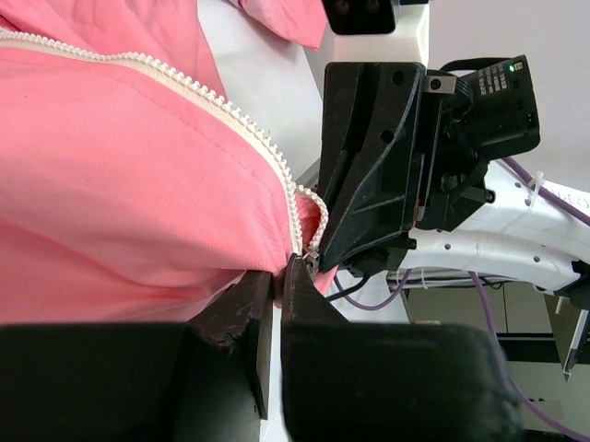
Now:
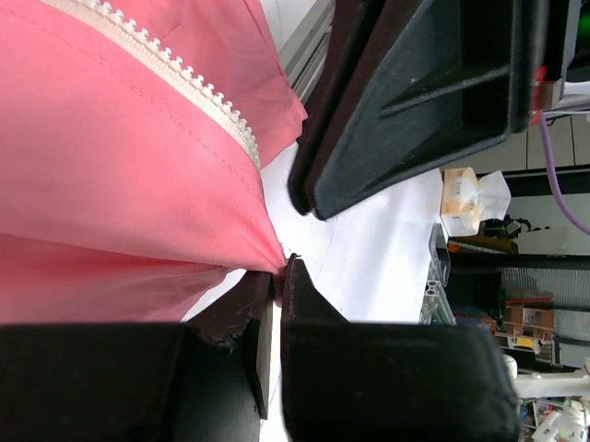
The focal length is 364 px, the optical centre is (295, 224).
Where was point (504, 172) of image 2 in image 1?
hidden
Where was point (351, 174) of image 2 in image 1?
moved
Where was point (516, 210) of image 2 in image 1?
hidden
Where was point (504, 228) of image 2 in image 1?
hidden
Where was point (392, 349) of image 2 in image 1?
on the gripper
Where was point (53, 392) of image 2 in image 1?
on the gripper
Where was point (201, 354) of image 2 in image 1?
on the gripper
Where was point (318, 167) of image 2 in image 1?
moved
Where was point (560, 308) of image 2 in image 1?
out of view
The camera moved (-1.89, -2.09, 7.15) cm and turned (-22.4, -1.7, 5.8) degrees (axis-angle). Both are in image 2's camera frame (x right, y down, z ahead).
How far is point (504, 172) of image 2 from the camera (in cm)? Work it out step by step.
Same point in image 1: hidden, so can't triangulate
Depth ≈ 305.7 cm
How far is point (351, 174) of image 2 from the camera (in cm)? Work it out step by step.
Same point in image 1: it moved, so can't triangulate
Depth ≈ 10.8 cm
